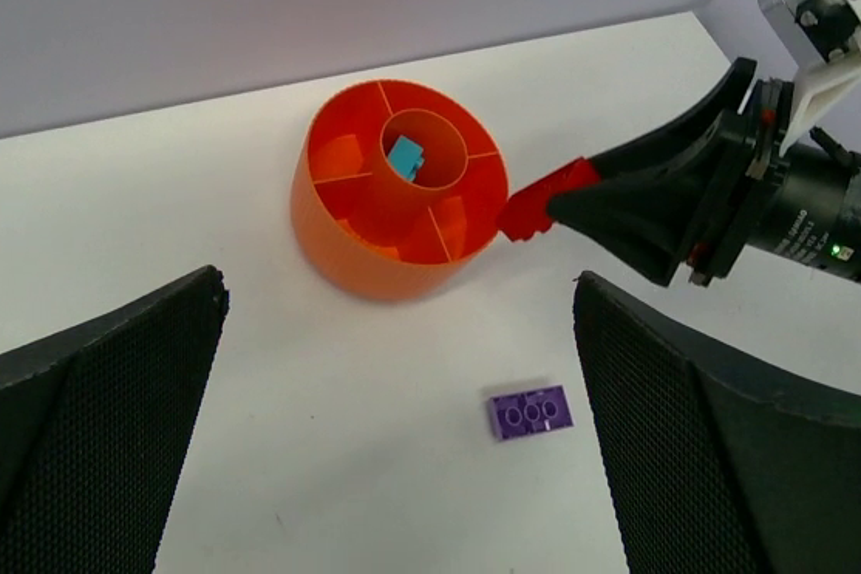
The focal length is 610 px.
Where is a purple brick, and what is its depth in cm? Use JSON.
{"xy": [530, 412], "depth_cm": 45.3}
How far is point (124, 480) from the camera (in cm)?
10.0
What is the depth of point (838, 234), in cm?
27.4
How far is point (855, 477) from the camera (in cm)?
5.2
